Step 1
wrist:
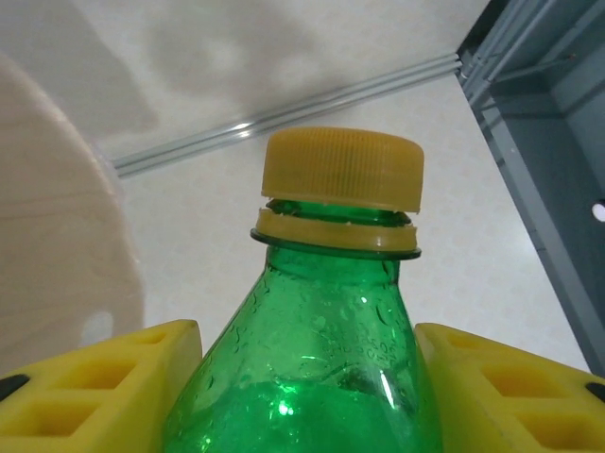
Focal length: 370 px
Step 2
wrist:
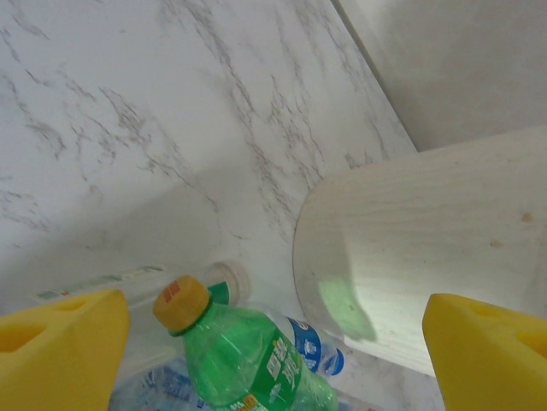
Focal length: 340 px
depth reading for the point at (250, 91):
34.4 cm
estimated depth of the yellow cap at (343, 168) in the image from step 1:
7.1 cm
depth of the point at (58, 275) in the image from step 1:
34.6 cm
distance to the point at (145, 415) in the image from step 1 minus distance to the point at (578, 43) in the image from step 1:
-244.7 cm
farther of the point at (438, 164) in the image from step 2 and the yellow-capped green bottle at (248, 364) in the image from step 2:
the point at (438, 164) in the image from step 2
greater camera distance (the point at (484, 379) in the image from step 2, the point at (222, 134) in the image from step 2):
the point at (222, 134) in the image from step 2
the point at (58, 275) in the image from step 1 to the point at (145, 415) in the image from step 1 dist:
34.6 cm
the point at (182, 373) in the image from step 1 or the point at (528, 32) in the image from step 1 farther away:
the point at (528, 32) in the image from step 1
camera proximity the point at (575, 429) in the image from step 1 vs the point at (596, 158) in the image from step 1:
the point at (575, 429) in the image from step 1
